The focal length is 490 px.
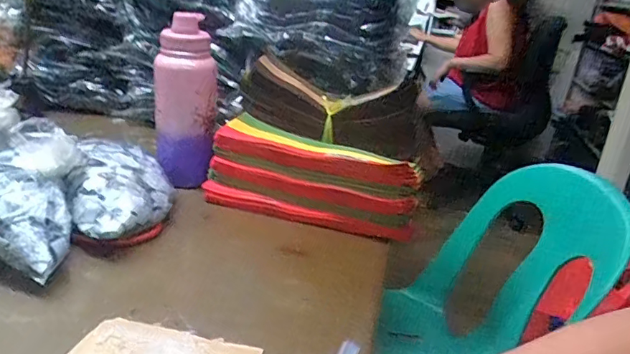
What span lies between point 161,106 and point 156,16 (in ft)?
0.932

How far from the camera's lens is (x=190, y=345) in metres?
0.454

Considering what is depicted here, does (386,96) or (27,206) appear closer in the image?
(27,206)

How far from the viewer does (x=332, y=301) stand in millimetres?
540

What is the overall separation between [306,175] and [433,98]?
5.714 feet

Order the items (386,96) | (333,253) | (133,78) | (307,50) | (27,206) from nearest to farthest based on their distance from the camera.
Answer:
(27,206) → (333,253) → (386,96) → (307,50) → (133,78)

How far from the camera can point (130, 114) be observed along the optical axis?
1.079 meters

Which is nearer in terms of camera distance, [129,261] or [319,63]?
[129,261]

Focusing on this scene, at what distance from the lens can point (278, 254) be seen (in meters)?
0.627

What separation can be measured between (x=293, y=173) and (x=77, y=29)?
0.637 metres

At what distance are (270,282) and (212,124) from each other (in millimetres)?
300

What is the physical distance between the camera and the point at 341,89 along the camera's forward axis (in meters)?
0.863

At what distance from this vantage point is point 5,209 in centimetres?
52.1

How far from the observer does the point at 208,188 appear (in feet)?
2.431

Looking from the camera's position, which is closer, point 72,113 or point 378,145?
point 378,145

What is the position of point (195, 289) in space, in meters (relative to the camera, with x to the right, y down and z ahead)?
(-0.134, 0.127, 0.547)

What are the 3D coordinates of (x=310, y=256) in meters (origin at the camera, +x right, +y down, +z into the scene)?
(-0.006, 0.104, 0.638)

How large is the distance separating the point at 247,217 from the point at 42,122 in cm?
28.7

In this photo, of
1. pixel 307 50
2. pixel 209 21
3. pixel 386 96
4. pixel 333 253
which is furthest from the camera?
pixel 209 21

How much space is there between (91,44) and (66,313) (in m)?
0.705

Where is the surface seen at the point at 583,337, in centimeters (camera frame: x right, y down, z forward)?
(17.3, 10.4, 31.4)

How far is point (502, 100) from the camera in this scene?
268.1cm

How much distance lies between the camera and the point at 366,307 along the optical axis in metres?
0.521
